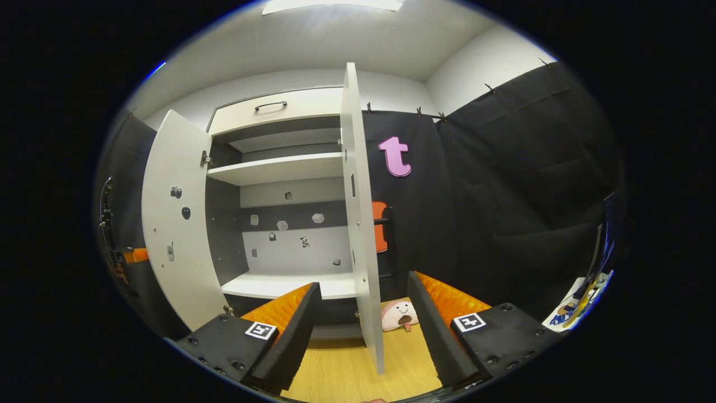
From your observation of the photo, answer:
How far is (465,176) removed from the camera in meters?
0.393

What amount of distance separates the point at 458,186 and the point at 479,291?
32.1 centimetres

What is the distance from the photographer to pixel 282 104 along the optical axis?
201 millimetres

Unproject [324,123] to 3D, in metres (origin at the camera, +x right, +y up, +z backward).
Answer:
(-0.050, 0.135, -0.233)

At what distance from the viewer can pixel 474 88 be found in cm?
58.9

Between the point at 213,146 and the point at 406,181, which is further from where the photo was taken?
the point at 406,181

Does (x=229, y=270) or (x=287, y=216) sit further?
(x=287, y=216)

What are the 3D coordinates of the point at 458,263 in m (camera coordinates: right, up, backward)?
(0.267, -0.175, -0.406)

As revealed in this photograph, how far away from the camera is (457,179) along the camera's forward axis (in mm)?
416

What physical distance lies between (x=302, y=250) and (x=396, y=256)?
209mm

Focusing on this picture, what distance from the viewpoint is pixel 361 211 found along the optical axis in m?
0.092

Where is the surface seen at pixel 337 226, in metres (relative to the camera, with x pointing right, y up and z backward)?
(-0.039, -0.043, -0.319)

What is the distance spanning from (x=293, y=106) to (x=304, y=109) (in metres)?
0.018

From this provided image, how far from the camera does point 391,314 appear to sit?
0.243m

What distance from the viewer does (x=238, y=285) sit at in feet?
0.653

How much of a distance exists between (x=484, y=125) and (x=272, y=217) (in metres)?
0.536

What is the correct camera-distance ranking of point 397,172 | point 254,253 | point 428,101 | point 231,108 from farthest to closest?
point 428,101 > point 397,172 > point 254,253 > point 231,108

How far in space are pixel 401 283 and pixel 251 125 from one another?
1.509 ft

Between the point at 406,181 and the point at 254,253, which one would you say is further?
the point at 406,181

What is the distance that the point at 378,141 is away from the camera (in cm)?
41.7

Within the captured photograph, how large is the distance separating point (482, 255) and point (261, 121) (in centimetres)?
53.4

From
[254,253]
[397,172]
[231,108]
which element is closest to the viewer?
[231,108]

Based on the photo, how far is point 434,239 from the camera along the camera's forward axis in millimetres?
406
